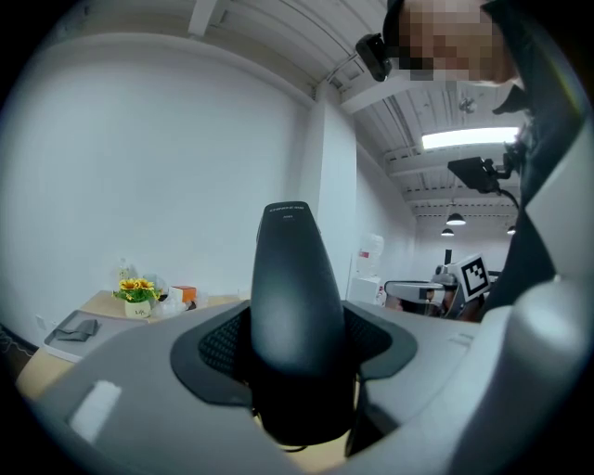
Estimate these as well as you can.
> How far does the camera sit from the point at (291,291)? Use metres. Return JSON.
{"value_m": 0.09}
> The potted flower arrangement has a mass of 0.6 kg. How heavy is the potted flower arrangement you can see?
It is 0.6 kg.
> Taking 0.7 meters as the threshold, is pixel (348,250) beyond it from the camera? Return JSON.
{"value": true}
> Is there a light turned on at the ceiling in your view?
Yes, there is.
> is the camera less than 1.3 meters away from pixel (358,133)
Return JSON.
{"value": false}
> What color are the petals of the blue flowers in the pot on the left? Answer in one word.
Yellow
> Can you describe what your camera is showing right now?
I'm looking through a fisheye lens at a room with pale walls and an exposed ceiling with lights. A dark, tapered device fills the middle of my view, with a table holding flowers and other items to the left. On the right, a person with a blurred face is leaning in, near some equipment and a black-and-white square marker.
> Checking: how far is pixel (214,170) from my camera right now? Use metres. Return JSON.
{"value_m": 0.73}
